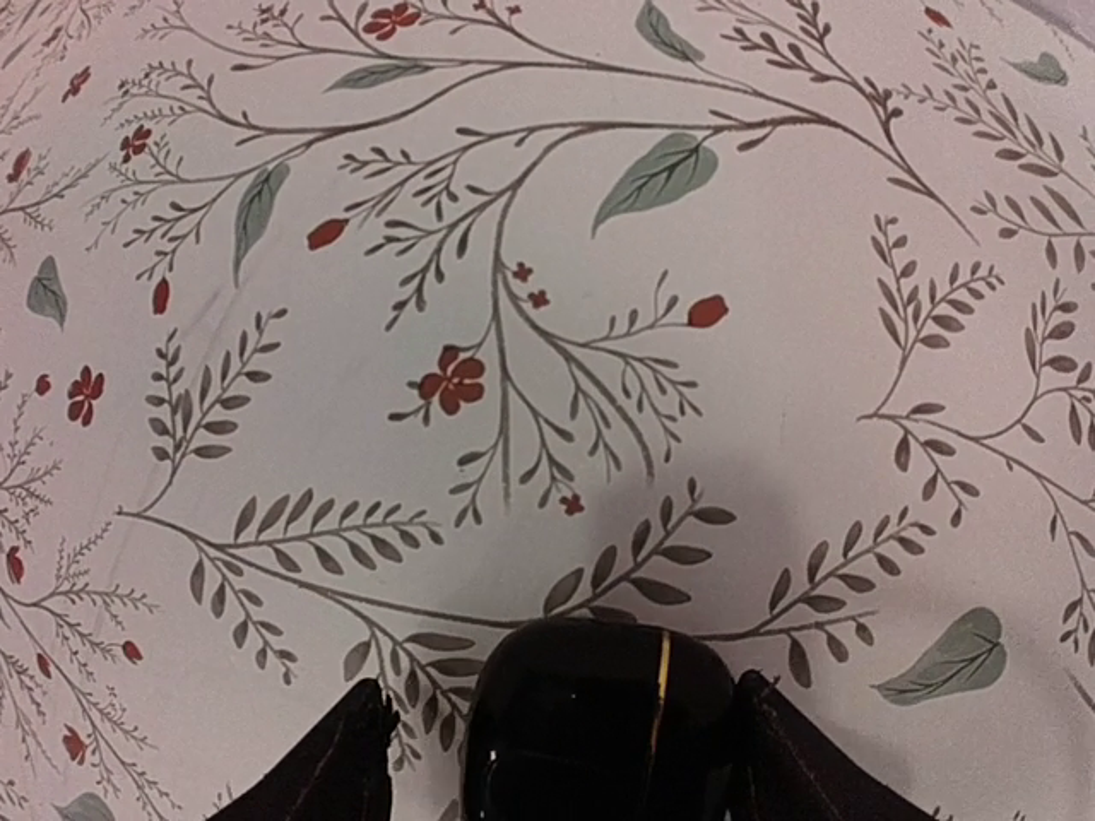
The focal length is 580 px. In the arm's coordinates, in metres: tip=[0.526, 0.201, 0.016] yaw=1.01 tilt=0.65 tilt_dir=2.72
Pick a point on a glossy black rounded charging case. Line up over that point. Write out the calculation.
Glossy black rounded charging case: at (591, 727)
Going straight down, the gripper lands at: (556, 705)
Error right in the picture ≈ 0.006 m
Error up in the picture ≈ 0.001 m
Picture right, in the arm's axes = (cos(yaw), sin(yaw)) = (cos(1.01), sin(1.01)) = (0.532, 0.847)
Picture up, in the arm's axes = (-sin(yaw), cos(yaw)) = (-0.847, 0.532)
Move = error right × picture right + error up × picture up = 0.006 × (0.532, 0.847) + 0.001 × (-0.847, 0.532) = (0.002, 0.006) m
Target = tip + move = (0.526, 0.201) + (0.002, 0.006) = (0.528, 0.207) m
Distance to move = √(0.002² + 0.006²) = 0.006 m
Lined up before the move (within 0.02 m)? 0.006 < 0.02, so yes
